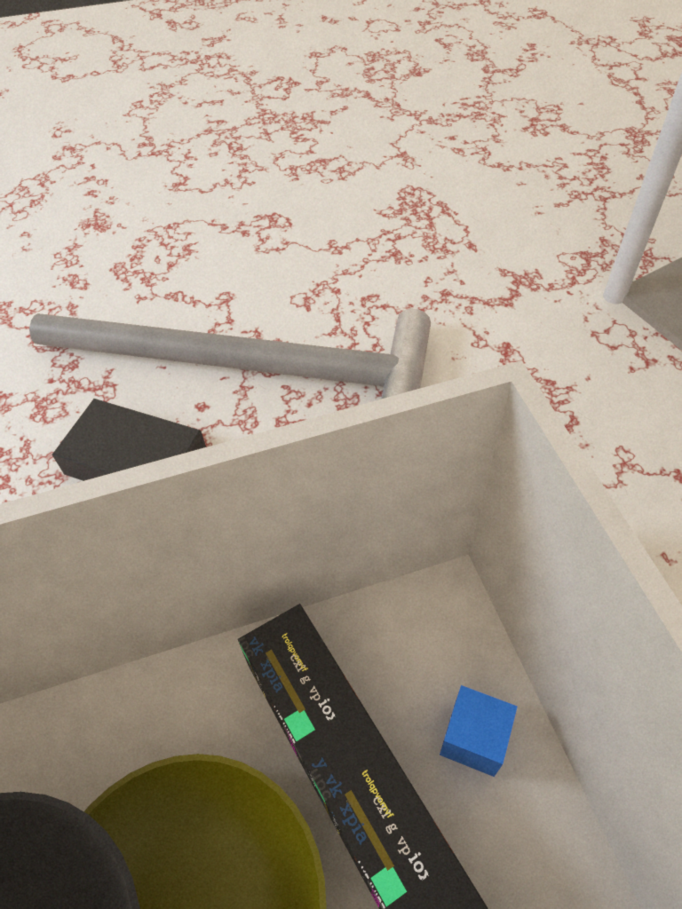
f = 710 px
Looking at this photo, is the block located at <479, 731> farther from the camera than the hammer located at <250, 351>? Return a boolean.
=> False
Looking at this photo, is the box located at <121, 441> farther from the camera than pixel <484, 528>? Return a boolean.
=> True
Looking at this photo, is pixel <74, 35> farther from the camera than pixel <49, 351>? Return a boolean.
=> True
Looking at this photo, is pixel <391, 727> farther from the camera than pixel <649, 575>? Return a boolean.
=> True
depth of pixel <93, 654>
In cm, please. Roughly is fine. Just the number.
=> 40
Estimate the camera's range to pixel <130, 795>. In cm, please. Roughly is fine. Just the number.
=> 36
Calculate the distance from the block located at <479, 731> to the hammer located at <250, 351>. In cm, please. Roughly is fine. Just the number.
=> 31
